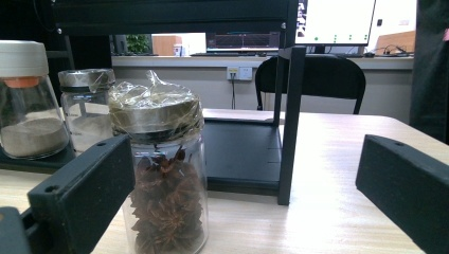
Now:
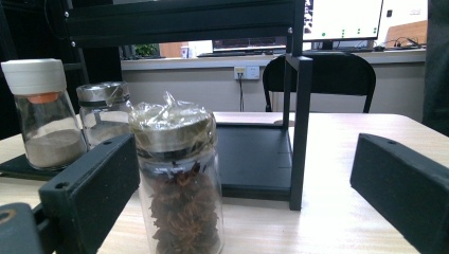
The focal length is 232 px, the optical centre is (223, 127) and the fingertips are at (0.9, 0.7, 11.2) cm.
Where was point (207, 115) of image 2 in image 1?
[193, 97]
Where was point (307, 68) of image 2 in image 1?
[300, 56]
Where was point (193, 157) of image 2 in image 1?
[176, 140]
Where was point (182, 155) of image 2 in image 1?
[164, 137]
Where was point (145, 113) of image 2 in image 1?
[127, 93]
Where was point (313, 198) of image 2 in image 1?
[302, 193]
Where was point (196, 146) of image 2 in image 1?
[180, 128]
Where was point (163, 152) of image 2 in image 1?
[144, 134]
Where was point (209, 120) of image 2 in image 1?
[195, 102]
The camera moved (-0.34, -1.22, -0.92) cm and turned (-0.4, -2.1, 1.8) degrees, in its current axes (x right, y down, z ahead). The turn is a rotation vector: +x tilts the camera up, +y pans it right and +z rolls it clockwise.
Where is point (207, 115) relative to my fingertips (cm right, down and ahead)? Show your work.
Match in image 1: (193, 97)
Lens distortion: small
With the camera's turn undone = (193, 97) rotated by (0.4, 2.1, -1.8) degrees = (201, 96)
Shift in y = 96 - 115 = -19 px
Pixels from centre = 96 - 127 = -31 px
Depth = (focal length * move down - pixels from centre * move ahead) / shift = (232 * (-1.22) - (-31) * (-0.92)) / (-19) = (-283.04 - 28.52) / (-19) = -311.56 / (-19) = 16.4 cm
Right of the camera = (x - centre x) * depth / focal length = (207 - 223) * 16.4 / 232 = -1.1 cm
Down from the camera = (y - centre y) * depth / focal length = (115 - 127) * 16.4 / 232 = -0.8 cm
From the fingertips = (right, down, depth) - fingertips = (-1.1, -0.8, 16.4) - (0.9, 0.7, 11.2) = (-2.0, -1.5, 5.2) cm
Would the fingertips close on that exact spot? no
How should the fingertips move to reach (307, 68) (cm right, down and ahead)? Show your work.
Match in image 1: (300, 56)
Lens distortion: small
With the camera's turn undone = (300, 56) rotated by (0.4, 2.1, -1.8) degrees = (307, 51)
Shift in y = 51 - 68 = -17 px
Pixels from centre = 51 - 127 = -76 px
Depth = (focal length * move down - pixels from centre * move ahead) / shift = (232 * (-1.22) - (-76) * (-0.92)) / (-17) = (-283.04 - 69.92) / (-17) = -352.96 / (-17) = 20.8 cm
Right of the camera = (x - centre x) * depth / focal length = (307 - 223) * 20.8 / 232 = 7.5 cm
Down from the camera = (y - centre y) * depth / focal length = (68 - 127) * 20.8 / 232 = -5.3 cm
From the fingertips = (right, down, depth) - fingertips = (7.5, -5.3, 20.8) - (0.9, 0.7, 11.2) = (6.6, -6.0, 9.6) cm
Would the fingertips close on that exact spot? no
